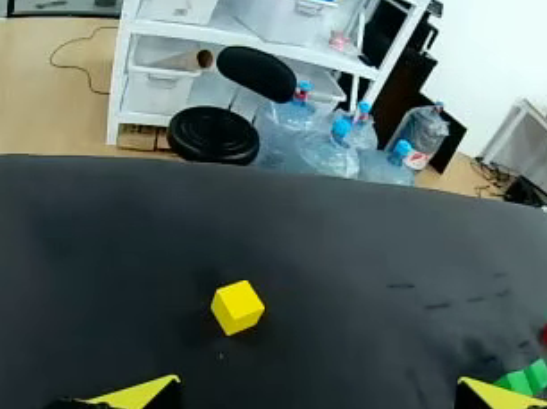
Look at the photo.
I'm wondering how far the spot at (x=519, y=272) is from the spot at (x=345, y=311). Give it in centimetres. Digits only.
37.1

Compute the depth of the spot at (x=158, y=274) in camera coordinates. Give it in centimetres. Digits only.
32.1

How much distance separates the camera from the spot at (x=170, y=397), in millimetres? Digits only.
91

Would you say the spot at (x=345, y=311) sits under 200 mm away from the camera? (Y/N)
N

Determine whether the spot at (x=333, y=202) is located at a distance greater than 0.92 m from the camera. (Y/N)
N

